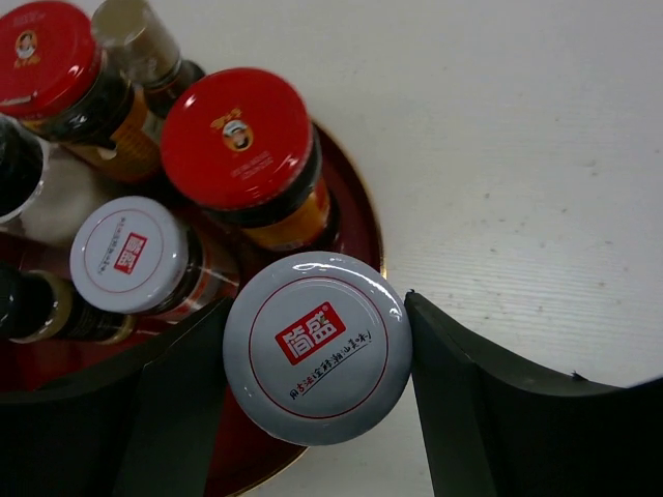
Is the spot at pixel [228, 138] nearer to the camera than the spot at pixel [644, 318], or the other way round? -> spot at pixel [228, 138]
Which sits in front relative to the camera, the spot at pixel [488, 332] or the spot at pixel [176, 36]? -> spot at pixel [488, 332]
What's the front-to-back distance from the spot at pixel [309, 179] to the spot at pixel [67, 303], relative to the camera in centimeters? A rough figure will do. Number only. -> 5
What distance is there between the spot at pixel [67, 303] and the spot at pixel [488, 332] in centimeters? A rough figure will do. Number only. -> 26
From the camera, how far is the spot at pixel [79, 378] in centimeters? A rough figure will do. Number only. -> 8
